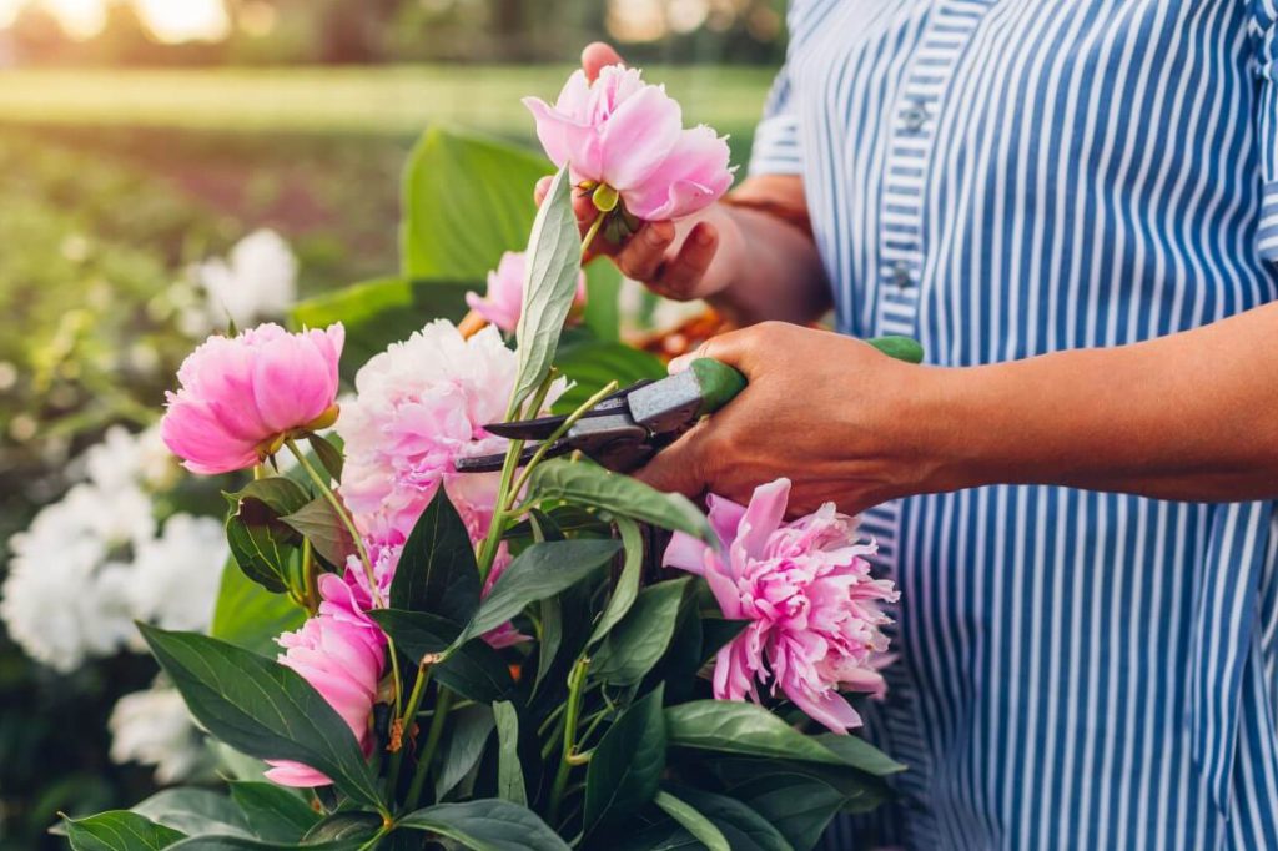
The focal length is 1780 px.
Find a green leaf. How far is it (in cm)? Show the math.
Position in the image: (548, 285)
Edges: (518, 406), (567, 170)
Size in the image = √((567 - 518)² + (406 - 170)²) = 241 px
Actual size ≈ 9.0 cm
Depth = focal length · actual size / size in the image = 1780 · 9.0 / 241 = 66.5 cm
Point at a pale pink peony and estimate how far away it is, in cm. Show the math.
Position in the image: (423, 442)
Edges: (367, 605), (454, 327)
Size in the image = √((454 - 367)² + (605 - 327)²) = 291 px
Actual size ≈ 11.2 cm
Depth = focal length · actual size / size in the image = 1780 · 11.2 / 291 = 68.5 cm
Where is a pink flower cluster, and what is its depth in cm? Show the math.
Position in the image: (793, 604)
Edges: (721, 497), (859, 725)
Size in the image = √((859 - 721)² + (725 - 497)²) = 267 px
Actual size ≈ 10.1 cm
Depth = focal length · actual size / size in the image = 1780 · 10.1 / 267 = 67.3 cm
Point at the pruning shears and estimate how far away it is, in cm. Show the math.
Position in the image: (644, 414)
Edges: (461, 468), (912, 341)
Size in the image = √((912 - 461)² + (468 - 341)²) = 469 px
Actual size ≈ 18.1 cm
Depth = focal length · actual size / size in the image = 1780 · 18.1 / 469 = 68.7 cm
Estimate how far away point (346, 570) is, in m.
0.69
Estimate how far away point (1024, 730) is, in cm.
81.8
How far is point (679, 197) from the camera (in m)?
0.70
